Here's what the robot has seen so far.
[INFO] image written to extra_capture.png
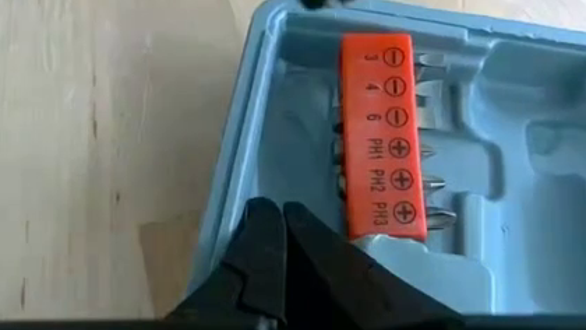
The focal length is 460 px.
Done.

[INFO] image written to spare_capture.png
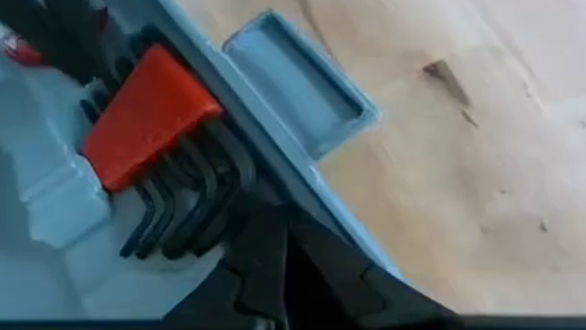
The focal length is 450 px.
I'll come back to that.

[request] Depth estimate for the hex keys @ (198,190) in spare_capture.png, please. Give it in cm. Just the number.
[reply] 11.5
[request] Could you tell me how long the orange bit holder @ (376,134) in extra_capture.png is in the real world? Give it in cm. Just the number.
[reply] 5.4
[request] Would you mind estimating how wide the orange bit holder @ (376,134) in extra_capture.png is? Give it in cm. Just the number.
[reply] 2.0
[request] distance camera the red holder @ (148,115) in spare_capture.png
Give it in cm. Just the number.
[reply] 11.7
